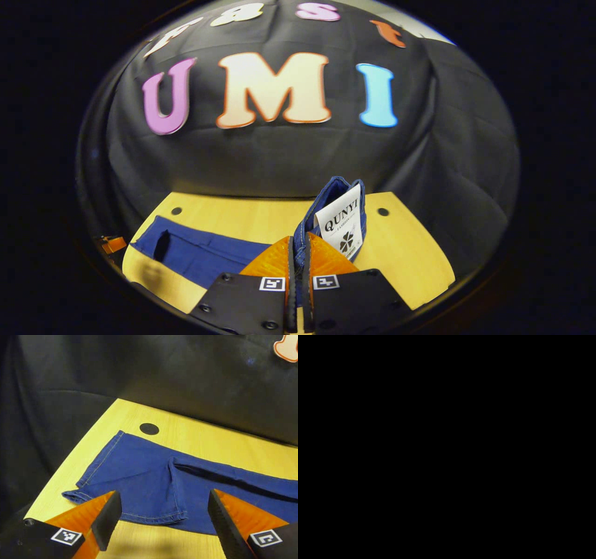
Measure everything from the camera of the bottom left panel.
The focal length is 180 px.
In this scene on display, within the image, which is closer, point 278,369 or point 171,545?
point 171,545

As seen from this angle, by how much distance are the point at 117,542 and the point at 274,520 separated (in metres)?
0.227

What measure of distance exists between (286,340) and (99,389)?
617 millimetres

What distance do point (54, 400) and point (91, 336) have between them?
27.1 centimetres

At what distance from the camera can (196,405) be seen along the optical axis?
52.7 centimetres

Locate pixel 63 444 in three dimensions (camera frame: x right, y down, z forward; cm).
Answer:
(-32.4, 0.0, 61.8)

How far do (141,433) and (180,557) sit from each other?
0.351 metres

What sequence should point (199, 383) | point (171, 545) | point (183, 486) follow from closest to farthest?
point (171, 545)
point (183, 486)
point (199, 383)

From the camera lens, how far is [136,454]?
1.317 ft

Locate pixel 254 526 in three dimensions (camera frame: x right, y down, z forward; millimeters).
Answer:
(61, 58, 85)

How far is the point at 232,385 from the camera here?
1.478ft

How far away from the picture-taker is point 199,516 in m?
0.297

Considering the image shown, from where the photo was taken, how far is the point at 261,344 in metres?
0.333

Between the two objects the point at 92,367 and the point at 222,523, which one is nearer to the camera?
the point at 222,523

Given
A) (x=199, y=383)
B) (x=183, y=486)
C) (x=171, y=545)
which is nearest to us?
(x=171, y=545)

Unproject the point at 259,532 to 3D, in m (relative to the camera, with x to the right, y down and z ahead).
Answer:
(0.056, 0.056, 0.071)

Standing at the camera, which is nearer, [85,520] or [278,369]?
[85,520]

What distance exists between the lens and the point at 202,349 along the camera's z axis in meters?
0.391

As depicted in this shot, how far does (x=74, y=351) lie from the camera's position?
44.0 cm

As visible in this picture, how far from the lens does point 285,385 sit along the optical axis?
40.6 cm

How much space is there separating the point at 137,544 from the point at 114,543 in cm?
3.3

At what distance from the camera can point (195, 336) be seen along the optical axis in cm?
36.6

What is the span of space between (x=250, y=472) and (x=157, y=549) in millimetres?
304
